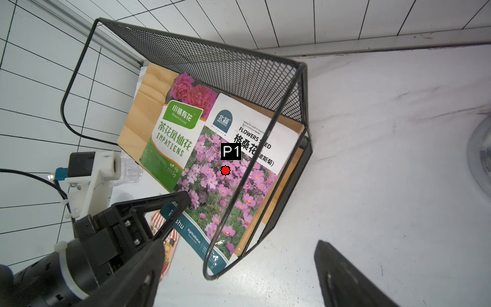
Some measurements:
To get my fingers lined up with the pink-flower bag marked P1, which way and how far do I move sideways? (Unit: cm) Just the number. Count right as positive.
-1.8
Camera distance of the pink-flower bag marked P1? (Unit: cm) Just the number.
20.5
